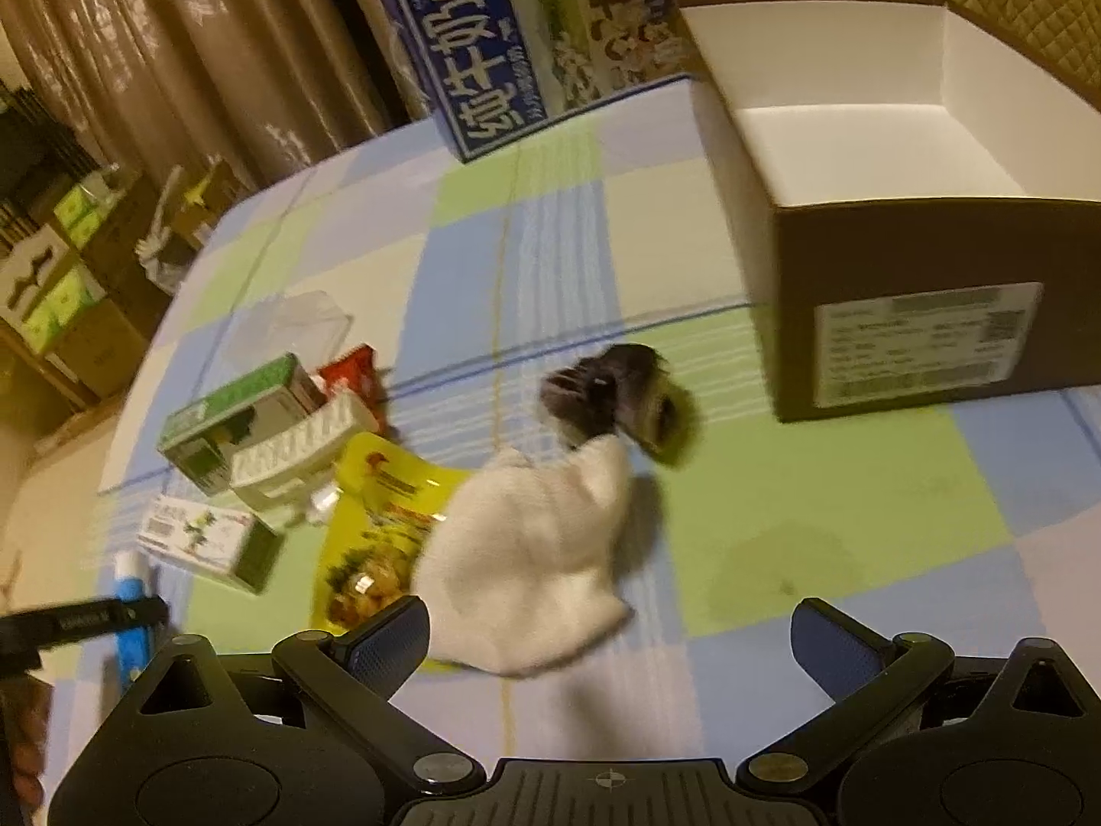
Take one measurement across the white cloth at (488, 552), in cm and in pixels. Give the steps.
Real size ~ 7.3 cm
Edges: (421, 551), (610, 556)
Size in the image = sqrt((610 - 421)**2 + (556 - 551)**2) = 189 px
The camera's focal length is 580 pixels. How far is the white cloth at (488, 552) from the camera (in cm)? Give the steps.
Distance = focal length * real size / size in the image = 580 * 7.3 / 189 = 22.4 cm
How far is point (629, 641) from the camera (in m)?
0.22
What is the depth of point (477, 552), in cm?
20.1
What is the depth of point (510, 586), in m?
0.21
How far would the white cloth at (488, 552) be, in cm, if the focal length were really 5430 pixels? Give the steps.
Distance = focal length * real size / size in the image = 5430 * 7.3 / 189 = 209.7 cm
